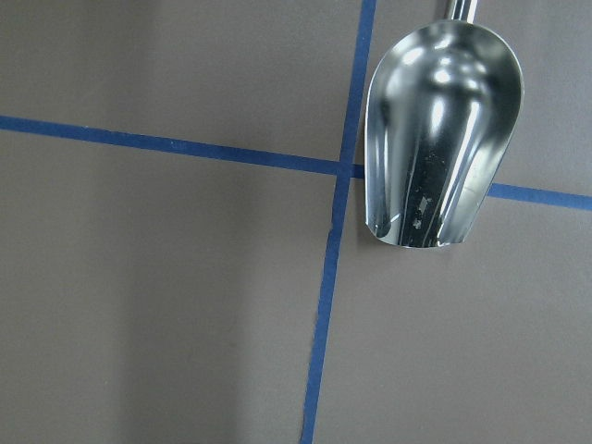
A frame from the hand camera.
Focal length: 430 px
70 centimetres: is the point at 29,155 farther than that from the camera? No.
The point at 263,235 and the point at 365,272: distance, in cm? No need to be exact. About 8 centimetres.
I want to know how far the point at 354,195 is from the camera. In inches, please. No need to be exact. About 12 inches.
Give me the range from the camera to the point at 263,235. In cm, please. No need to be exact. About 31 centimetres.
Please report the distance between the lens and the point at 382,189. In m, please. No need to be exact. About 0.29 metres.
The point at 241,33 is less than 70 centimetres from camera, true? Yes.
